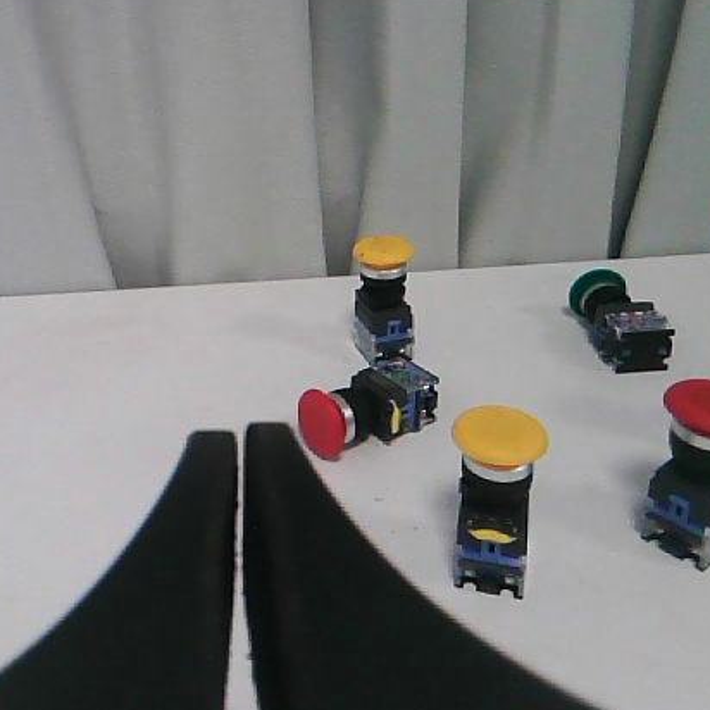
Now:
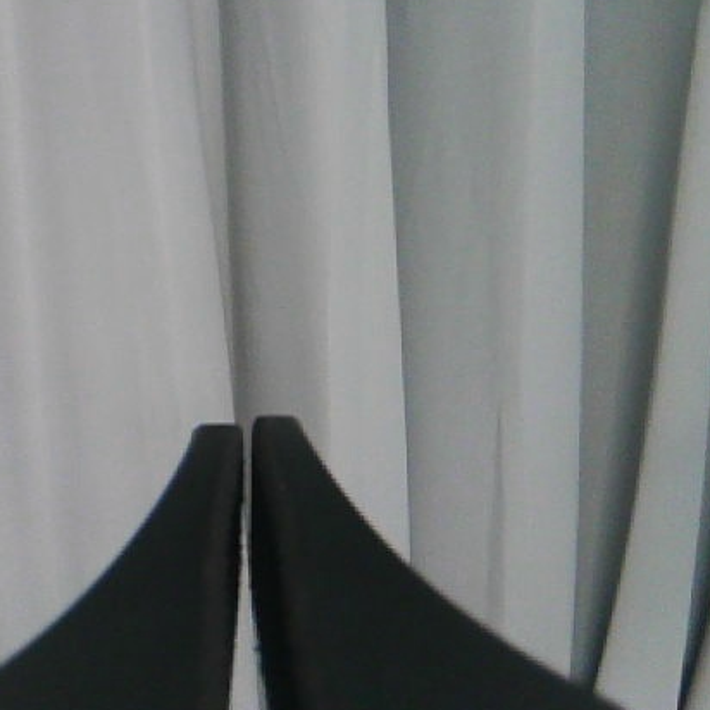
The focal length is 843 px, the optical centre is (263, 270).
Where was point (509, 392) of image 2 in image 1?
out of view
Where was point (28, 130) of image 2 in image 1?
out of view
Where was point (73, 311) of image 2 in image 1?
out of view
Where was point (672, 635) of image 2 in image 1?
out of view
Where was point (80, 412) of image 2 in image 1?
out of view
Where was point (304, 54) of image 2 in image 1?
out of view
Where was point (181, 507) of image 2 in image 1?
on the gripper
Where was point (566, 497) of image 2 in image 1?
out of view
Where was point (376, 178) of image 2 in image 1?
out of view
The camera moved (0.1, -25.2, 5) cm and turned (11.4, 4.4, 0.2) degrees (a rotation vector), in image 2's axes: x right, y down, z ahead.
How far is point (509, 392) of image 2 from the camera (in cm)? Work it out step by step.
Same point in image 1: out of view, so can't triangulate
Depth by eye ~ 53.0 cm
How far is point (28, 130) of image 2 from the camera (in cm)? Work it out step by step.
Same point in image 1: out of view, so can't triangulate
Depth by eye ~ 49.6 cm
